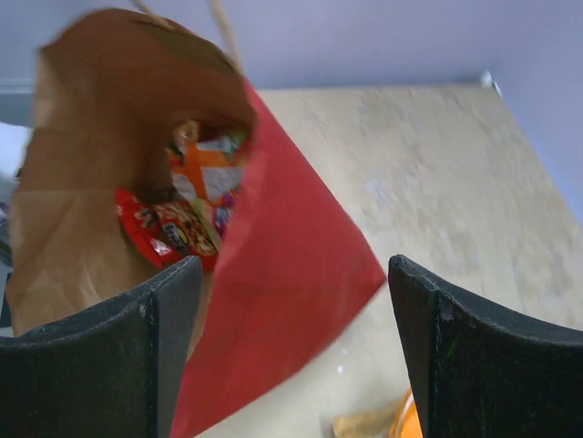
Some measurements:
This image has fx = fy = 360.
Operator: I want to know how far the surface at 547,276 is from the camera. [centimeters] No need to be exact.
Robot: 54cm
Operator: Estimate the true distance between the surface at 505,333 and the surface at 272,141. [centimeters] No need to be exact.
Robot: 17cm
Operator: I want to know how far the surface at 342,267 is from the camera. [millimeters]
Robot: 312mm
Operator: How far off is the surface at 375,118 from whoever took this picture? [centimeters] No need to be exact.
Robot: 65cm
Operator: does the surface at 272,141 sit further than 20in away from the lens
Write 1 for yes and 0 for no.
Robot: 0
